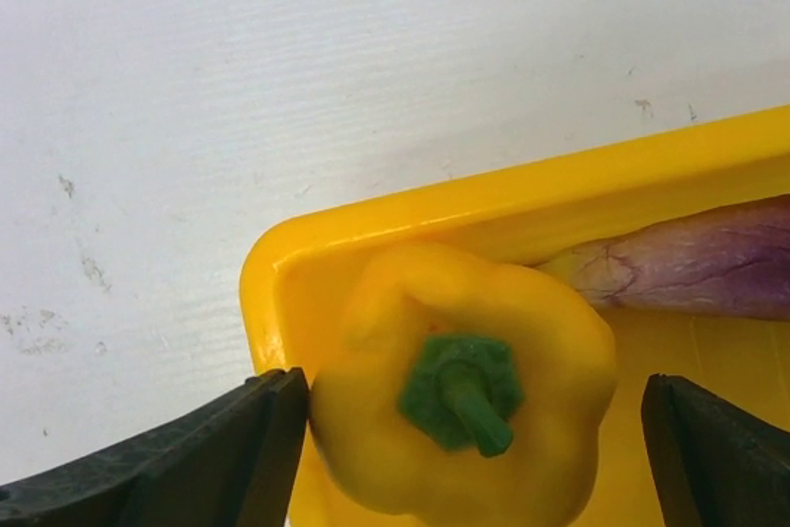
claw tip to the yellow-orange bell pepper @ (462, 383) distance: 1.4 centimetres.
